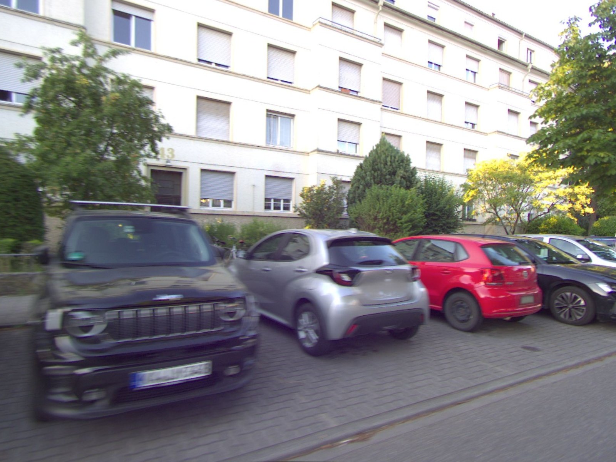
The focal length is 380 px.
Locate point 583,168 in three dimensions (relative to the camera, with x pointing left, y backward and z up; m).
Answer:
(-7.24, -10.23, 1.57)

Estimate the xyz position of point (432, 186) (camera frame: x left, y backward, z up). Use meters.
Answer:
(-5.31, -16.39, 1.83)

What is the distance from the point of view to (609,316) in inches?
252

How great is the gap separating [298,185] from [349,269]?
14.7m

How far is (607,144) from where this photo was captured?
34.7ft

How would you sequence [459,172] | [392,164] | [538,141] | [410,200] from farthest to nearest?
1. [459,172]
2. [392,164]
3. [410,200]
4. [538,141]

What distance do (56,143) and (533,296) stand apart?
1083 centimetres

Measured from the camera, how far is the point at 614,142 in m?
10.7

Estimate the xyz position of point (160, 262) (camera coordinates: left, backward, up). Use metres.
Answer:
(1.39, -3.54, -0.29)

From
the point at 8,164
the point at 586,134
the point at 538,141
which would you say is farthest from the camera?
the point at 538,141

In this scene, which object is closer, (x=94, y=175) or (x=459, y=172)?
(x=94, y=175)

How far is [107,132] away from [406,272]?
9383mm

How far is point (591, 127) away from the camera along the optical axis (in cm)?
902

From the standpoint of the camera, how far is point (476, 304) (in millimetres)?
5790

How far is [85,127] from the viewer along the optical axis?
970cm

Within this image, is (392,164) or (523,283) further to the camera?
(392,164)

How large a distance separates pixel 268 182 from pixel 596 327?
14.1 metres

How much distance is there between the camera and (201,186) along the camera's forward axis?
54.2ft

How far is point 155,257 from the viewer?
3.60 meters

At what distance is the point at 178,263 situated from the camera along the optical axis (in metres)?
3.64

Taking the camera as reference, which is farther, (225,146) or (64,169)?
(225,146)

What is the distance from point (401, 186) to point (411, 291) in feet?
36.1

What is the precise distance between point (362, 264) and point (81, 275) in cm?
298
